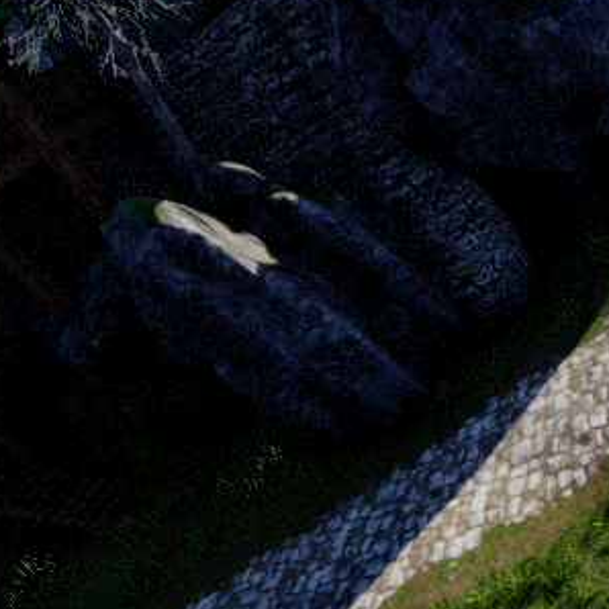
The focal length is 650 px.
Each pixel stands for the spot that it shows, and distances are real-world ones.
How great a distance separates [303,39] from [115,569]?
1211 cm

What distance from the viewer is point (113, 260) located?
1877 cm

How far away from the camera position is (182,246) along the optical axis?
12641 mm

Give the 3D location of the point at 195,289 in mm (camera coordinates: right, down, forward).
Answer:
(-1907, -200, 12906)

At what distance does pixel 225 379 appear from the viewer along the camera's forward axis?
14.6 meters

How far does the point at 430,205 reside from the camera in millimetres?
14257

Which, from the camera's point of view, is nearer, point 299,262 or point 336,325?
point 336,325

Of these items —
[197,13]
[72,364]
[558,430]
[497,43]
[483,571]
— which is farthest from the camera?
[72,364]

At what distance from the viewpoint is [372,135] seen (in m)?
14.2

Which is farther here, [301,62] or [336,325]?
[301,62]

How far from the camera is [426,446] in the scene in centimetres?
1211

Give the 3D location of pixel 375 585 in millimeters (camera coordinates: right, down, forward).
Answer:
(1096, 4404, 9730)

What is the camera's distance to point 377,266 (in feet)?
45.7

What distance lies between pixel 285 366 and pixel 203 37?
24.7ft

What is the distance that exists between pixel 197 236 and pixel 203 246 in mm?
200

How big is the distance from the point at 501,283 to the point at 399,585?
24.4 feet

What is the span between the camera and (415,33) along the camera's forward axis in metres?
11.9

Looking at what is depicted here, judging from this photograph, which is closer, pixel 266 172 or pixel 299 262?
pixel 299 262

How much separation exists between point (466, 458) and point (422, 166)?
6421 millimetres

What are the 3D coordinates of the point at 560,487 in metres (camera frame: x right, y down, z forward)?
(3.78, 2.69, 8.91)

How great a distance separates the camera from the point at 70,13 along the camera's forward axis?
662 inches

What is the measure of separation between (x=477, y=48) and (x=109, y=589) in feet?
43.6

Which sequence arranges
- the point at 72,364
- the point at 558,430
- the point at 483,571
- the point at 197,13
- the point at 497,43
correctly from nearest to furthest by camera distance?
1. the point at 483,571
2. the point at 558,430
3. the point at 497,43
4. the point at 197,13
5. the point at 72,364
